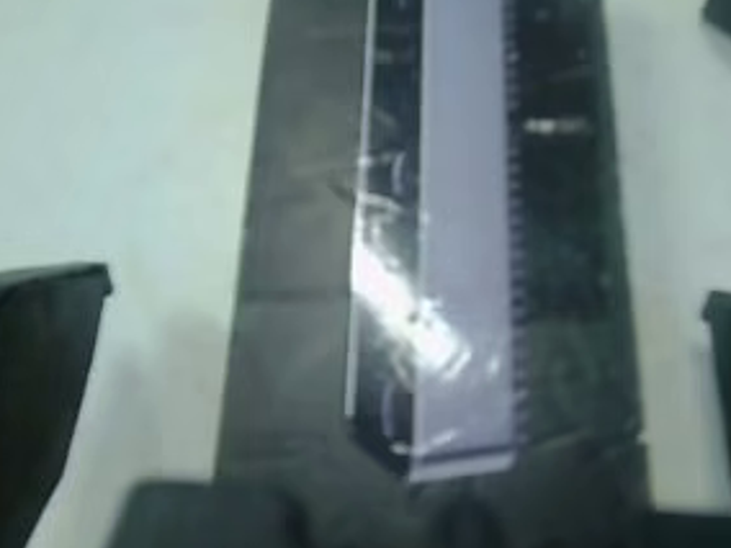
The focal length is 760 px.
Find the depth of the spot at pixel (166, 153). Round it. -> 16 cm
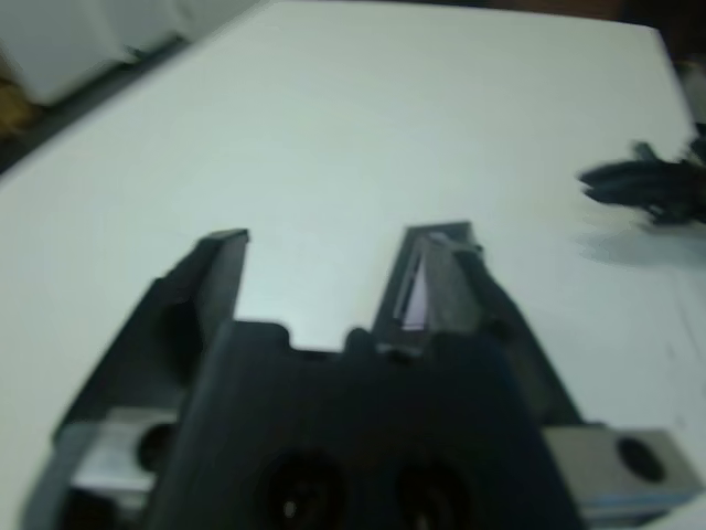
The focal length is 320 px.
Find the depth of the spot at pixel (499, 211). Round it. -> 33 cm
